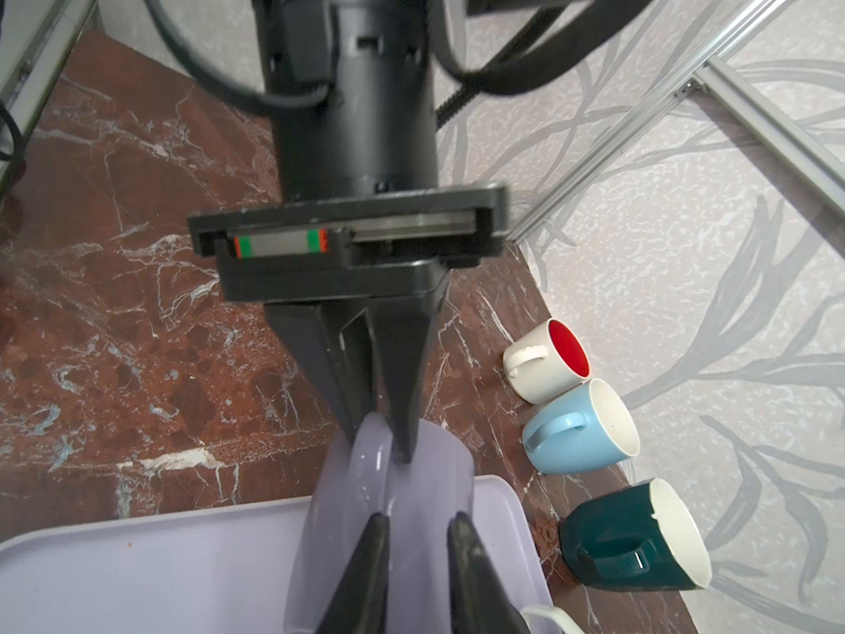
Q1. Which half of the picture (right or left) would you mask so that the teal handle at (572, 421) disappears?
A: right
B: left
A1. A: right

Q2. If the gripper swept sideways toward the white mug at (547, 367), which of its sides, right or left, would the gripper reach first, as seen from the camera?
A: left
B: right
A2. A: left

